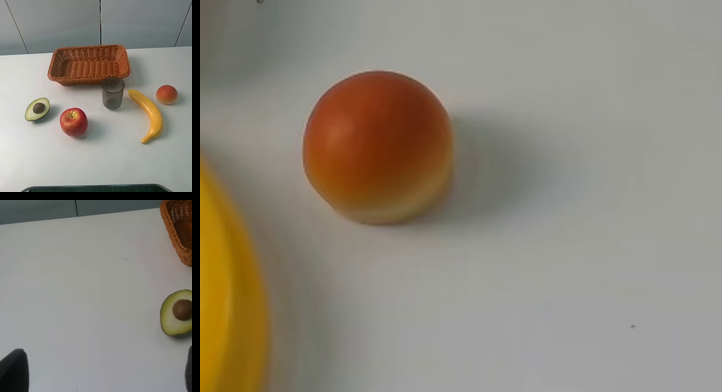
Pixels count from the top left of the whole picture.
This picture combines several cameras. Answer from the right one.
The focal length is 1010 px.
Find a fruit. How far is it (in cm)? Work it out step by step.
Position in the image: (378, 143)
Edges: (378, 72), (378, 225)
Size in the image = 225 - 72 = 153 px
Physical size ≈ 6.6 cm
Distance from the camera = focal length * physical size / size in the image = 1010 * 6.6 / 153 = 43.6 cm
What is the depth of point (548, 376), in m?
0.393
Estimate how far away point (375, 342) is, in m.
0.407
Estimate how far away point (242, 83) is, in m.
0.505
